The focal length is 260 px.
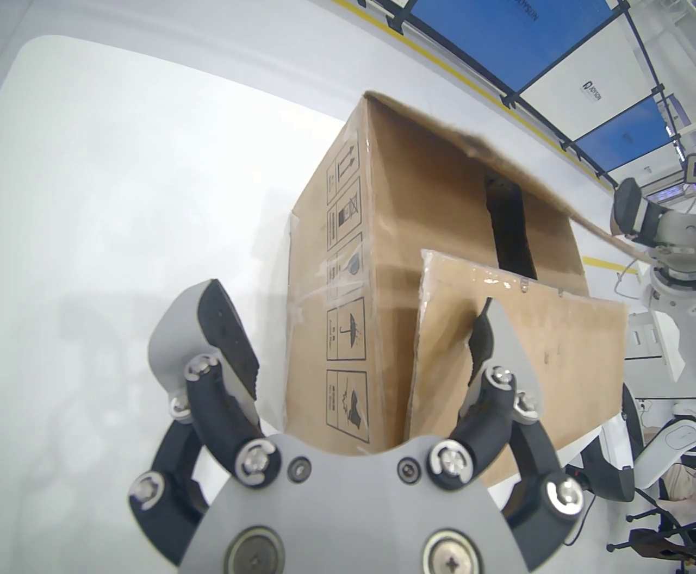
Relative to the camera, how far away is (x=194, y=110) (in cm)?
27.0

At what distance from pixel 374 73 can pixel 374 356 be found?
6.494 ft

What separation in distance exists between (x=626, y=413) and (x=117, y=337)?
229.8 cm

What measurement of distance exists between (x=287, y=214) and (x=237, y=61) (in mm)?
1285

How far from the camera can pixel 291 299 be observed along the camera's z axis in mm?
254

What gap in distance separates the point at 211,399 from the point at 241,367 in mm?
24

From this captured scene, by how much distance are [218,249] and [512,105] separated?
3.375 meters

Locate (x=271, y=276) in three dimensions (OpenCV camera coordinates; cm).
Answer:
(-8.6, -1.1, 26.9)

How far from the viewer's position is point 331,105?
51.57 inches

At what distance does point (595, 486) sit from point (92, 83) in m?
2.391

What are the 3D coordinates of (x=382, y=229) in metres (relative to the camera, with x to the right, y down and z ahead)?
(0.015, -0.031, 0.142)

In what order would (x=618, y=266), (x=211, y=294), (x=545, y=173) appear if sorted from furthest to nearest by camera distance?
(x=618, y=266) → (x=545, y=173) → (x=211, y=294)

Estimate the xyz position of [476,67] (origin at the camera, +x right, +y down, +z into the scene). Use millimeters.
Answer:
(1045, -1913, 2140)

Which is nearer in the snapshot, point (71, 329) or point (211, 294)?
point (211, 294)

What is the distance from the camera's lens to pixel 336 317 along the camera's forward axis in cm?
16.2

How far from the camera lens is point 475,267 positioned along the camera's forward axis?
0.452 ft

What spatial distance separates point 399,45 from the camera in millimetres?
1775

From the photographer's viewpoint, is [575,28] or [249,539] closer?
[249,539]

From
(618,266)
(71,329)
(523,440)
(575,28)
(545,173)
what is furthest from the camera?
(618,266)

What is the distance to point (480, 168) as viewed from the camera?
0.670 ft

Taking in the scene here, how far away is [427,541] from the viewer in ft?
0.147

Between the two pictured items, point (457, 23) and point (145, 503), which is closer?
point (145, 503)

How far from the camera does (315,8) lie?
1.422 meters
